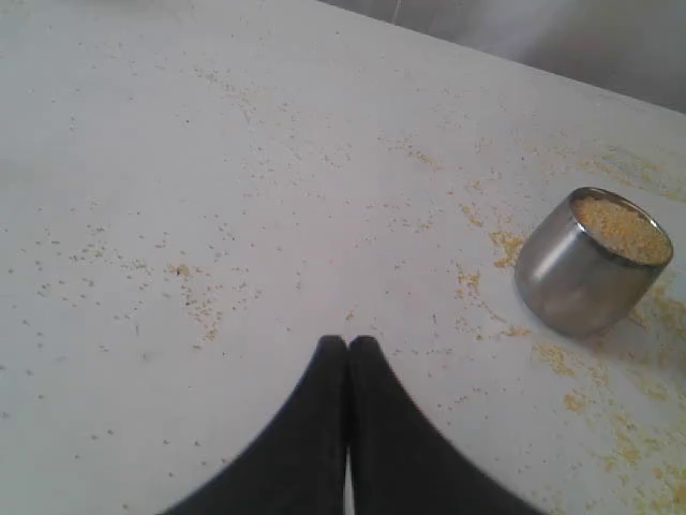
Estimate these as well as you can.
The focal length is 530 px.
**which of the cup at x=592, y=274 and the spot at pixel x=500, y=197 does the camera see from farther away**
The more distant is the spot at pixel x=500, y=197.

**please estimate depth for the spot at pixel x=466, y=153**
It's 49.6 centimeters away.

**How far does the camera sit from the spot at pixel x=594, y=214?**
The camera is 31.8 centimeters from the spot at pixel x=594, y=214.

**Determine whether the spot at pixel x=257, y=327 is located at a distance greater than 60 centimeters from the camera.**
No.

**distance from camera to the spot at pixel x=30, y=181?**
I'd say 31.9 centimeters.

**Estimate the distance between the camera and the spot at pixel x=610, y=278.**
The camera is 30.0 centimeters from the spot at pixel x=610, y=278.

